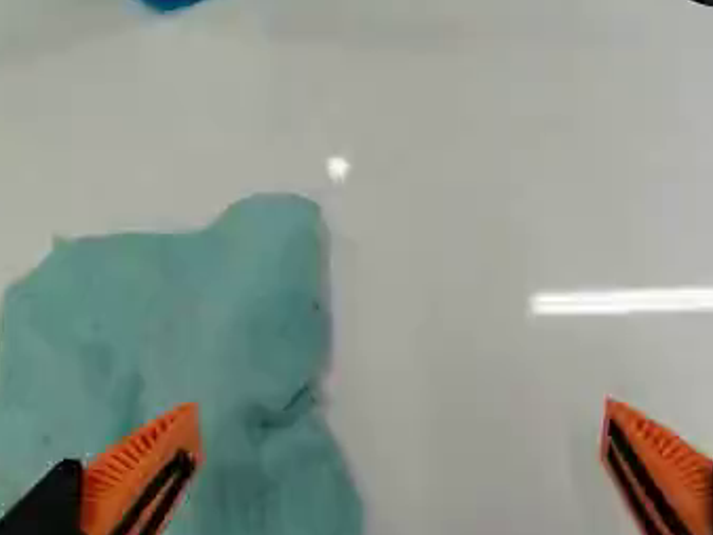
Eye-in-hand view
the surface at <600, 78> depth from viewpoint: 37 cm
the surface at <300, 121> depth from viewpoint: 37 cm
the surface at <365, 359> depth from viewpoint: 28 cm
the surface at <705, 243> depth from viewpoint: 30 cm
